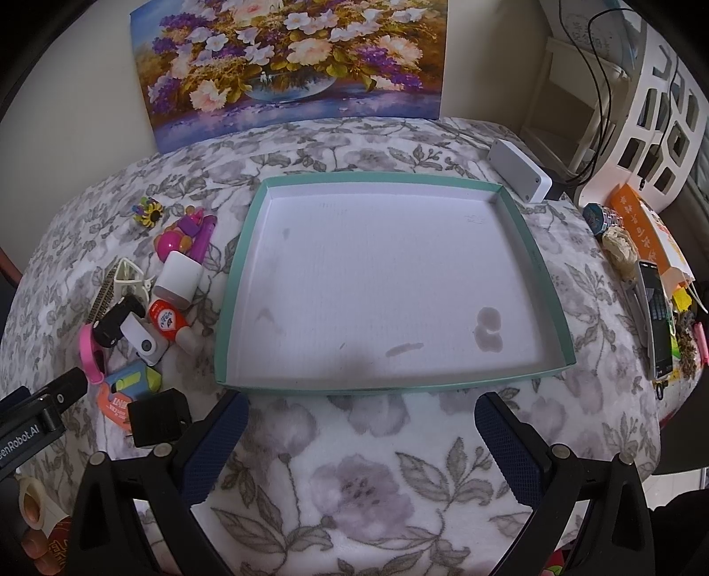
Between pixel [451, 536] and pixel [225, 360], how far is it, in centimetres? They're about 21.8 cm apart.
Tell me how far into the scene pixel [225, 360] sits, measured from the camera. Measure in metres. Around 0.188 m.
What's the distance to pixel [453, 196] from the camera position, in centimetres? Pixel [453, 196] sits about 29.5 cm away.
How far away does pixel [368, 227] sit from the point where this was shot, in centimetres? Looks like 26.9 cm.
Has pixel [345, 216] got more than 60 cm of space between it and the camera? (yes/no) No.
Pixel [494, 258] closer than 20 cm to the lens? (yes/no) No.
